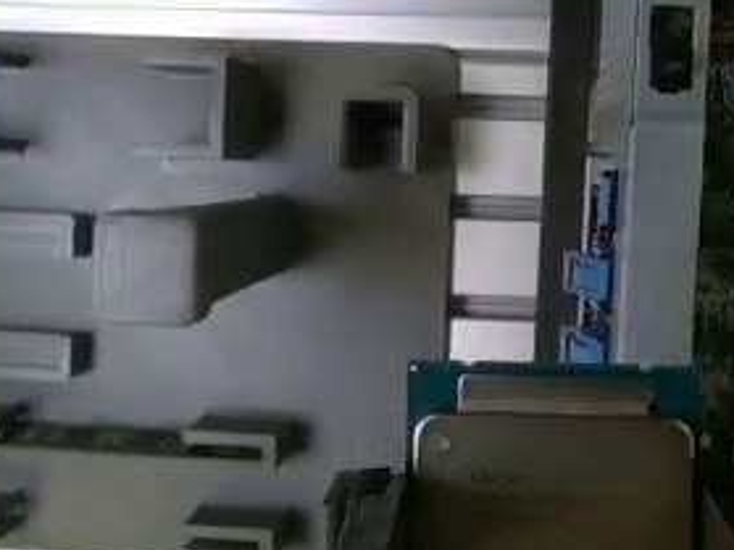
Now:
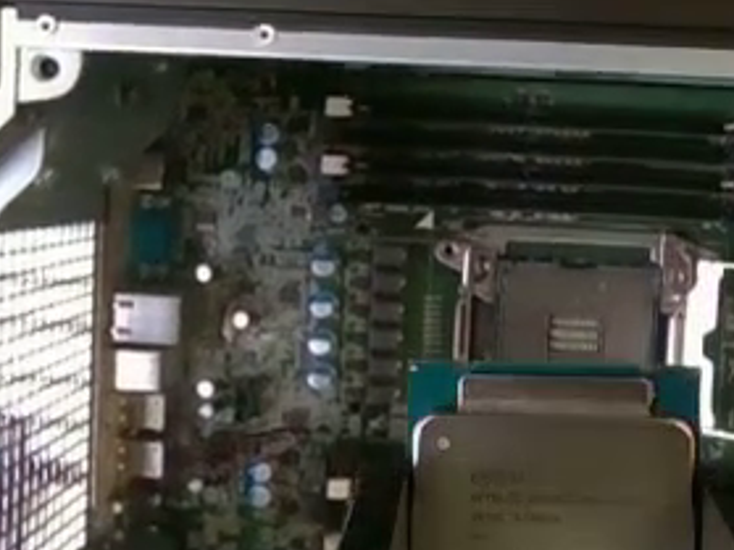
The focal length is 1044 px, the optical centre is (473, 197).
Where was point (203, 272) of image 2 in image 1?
out of view
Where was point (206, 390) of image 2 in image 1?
out of view
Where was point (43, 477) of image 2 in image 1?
out of view
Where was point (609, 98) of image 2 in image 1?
out of view
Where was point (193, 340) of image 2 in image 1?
out of view
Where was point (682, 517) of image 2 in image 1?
on the gripper
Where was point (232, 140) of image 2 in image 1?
out of view
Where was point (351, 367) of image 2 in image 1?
out of view
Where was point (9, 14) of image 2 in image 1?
out of view
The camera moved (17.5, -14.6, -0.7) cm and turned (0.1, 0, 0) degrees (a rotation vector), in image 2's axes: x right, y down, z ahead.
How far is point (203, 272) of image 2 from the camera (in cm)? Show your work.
Same point in image 1: out of view, so can't triangulate
Estimated depth ≈ 37.5 cm
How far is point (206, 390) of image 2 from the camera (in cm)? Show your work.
Same point in image 1: out of view, so can't triangulate
Estimated depth ≈ 37.6 cm
